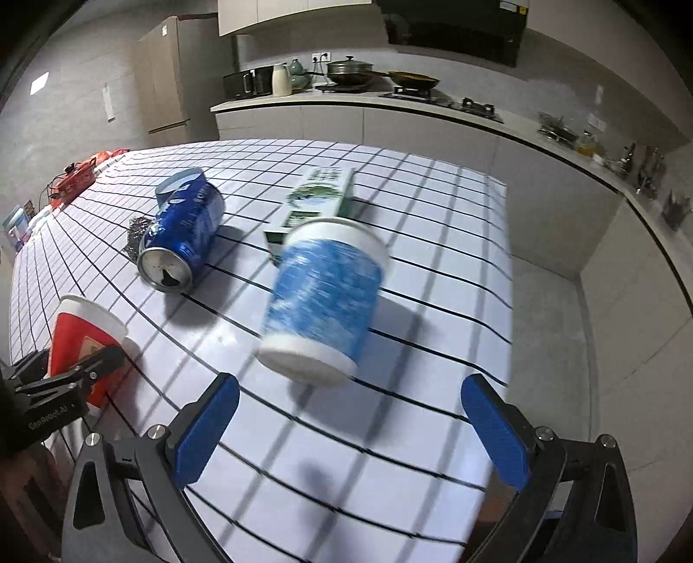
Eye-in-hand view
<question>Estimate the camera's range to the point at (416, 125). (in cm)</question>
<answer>117.9cm</answer>
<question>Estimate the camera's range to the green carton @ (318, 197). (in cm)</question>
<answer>22.7cm</answer>
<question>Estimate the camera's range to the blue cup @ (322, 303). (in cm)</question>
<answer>13.0cm</answer>
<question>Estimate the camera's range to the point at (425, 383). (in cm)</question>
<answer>15.7cm</answer>
